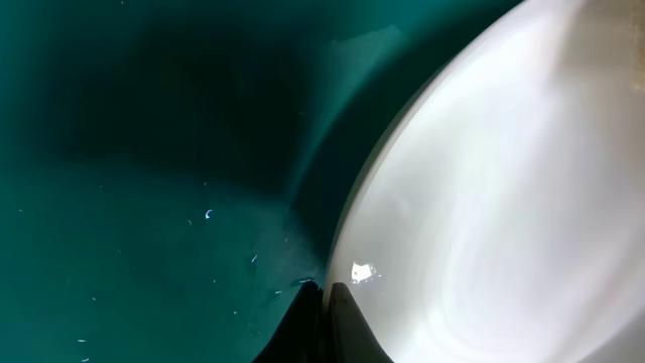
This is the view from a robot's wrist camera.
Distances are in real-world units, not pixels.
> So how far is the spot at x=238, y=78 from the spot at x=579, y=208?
Around 15 cm
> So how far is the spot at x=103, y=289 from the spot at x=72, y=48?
Around 8 cm
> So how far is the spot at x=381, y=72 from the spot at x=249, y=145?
Around 5 cm
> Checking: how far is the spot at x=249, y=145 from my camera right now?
Around 10 cm
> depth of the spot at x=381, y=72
Around 10 cm
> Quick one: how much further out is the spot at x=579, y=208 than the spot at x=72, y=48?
Around 5 cm
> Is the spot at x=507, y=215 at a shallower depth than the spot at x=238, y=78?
No
